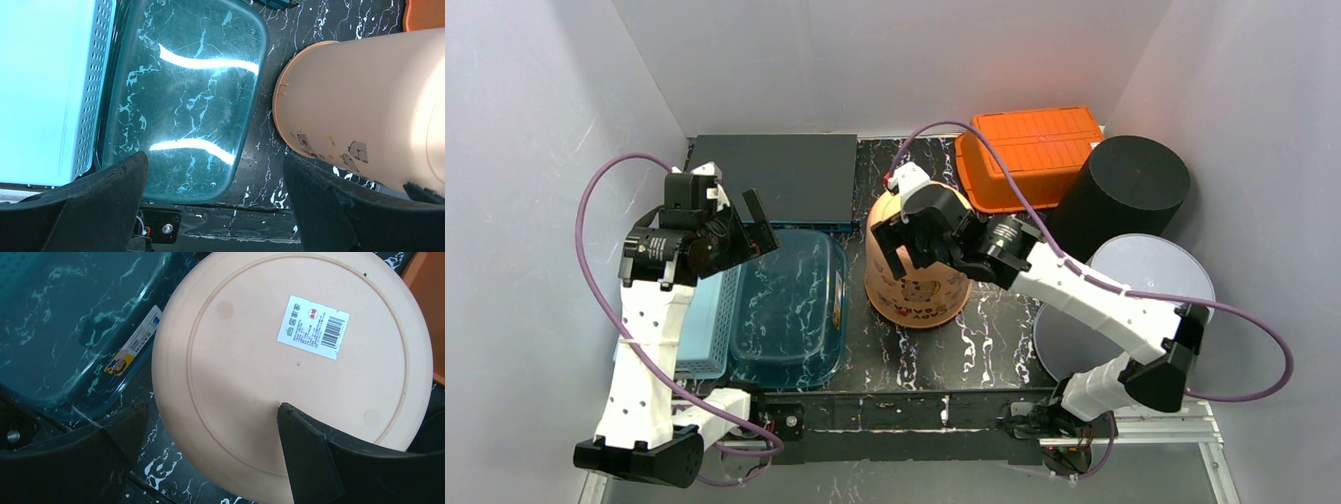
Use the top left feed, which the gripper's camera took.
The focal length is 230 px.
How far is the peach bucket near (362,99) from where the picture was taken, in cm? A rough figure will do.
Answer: It's about 27 cm away.
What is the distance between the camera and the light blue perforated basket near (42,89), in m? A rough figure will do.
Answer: 0.27 m, roughly.
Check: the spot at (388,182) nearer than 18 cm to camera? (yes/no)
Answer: no
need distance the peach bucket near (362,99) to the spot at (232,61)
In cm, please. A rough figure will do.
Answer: Roughly 22 cm in a straight line.
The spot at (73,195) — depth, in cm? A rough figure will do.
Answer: The depth is 8 cm.
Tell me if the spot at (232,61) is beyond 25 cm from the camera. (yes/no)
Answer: yes
